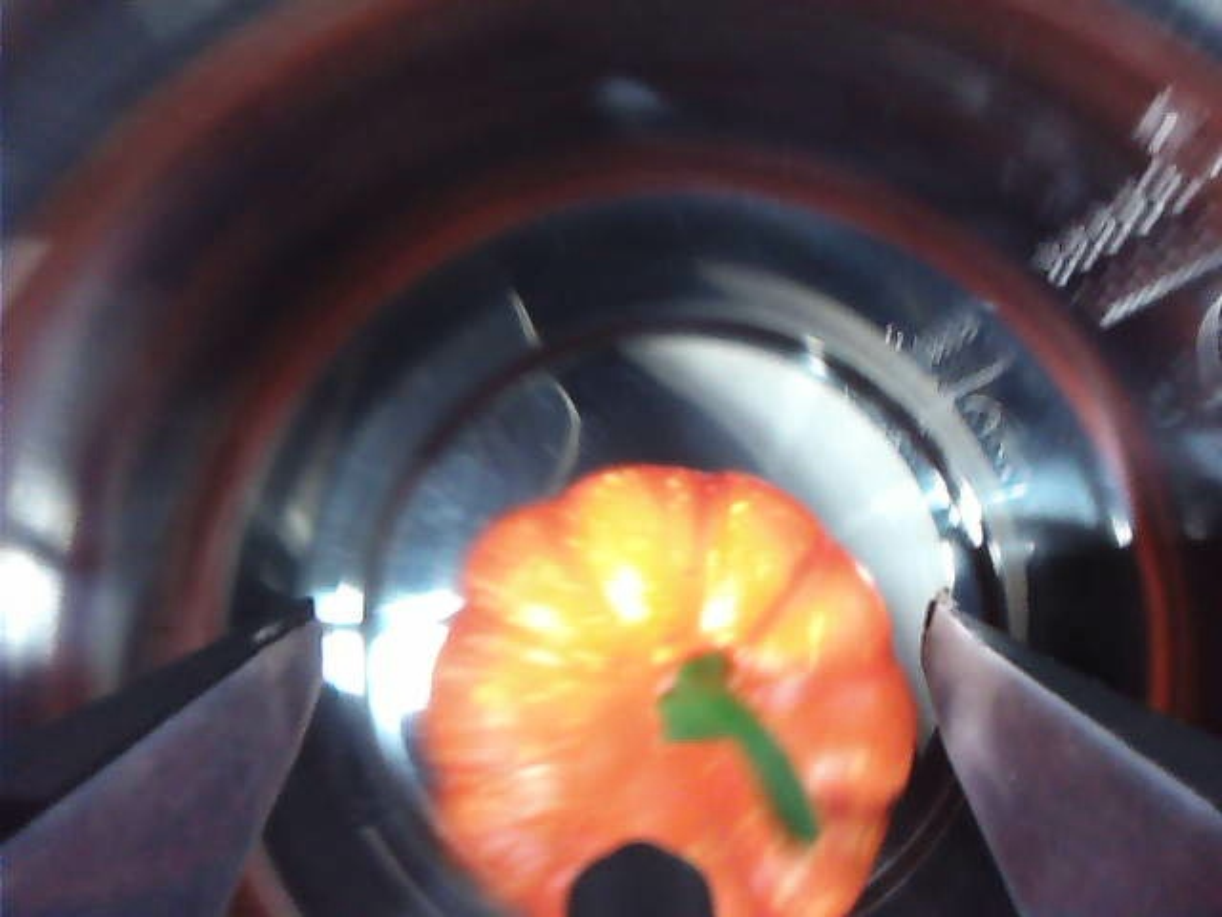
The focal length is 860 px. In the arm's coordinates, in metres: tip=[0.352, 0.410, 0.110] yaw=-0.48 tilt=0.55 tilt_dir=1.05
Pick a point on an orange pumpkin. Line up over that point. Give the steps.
Orange pumpkin: pixel (667, 688)
Spot straight below the gripper: (625, 622)
Offset right in the picture ≈ 0.005 m
Offset up in the picture ≈ -0.009 m
Picture right, in the arm's axes = (cos(yaw), sin(yaw)) = (cos(-0.48), sin(-0.48)) = (0.887, -0.462)
Picture up, in the arm's axes = (-sin(yaw), cos(yaw)) = (0.462, 0.887)
Move = offset right · picture right + offset up · picture up = 0.005 · (0.887, -0.462) + (-0.009) · (0.462, 0.887) = (0.000, -0.010) m
Target = tip + move = (0.352, 0.410) + (0.000, -0.010) = (0.352, 0.400) m
Distance to move = √(0.000² + (-0.010)²) = 0.010 m
Lined up before moving (within 0.02 m)? 0.010 < 0.02, so yes
